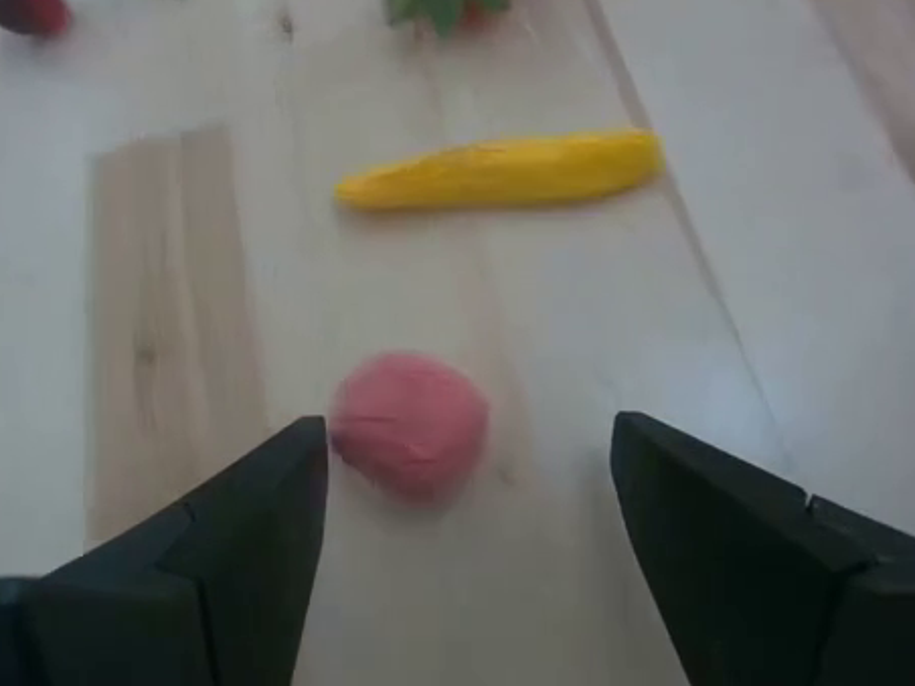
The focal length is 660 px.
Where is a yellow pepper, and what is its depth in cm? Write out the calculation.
Position in the image: (571, 168)
Edge pixels: (336, 187), (661, 161)
Apparent span = √((661 − 336)² + (187 − 161)²) = 326 px
Physical span ≈ 6.8 cm
Distance = focal length × physical span / apparent span = 660 × 6.8 / 326 = 13.8 cm
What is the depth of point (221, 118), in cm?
16.6
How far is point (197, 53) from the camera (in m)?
0.17
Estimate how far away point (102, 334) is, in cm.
14.8
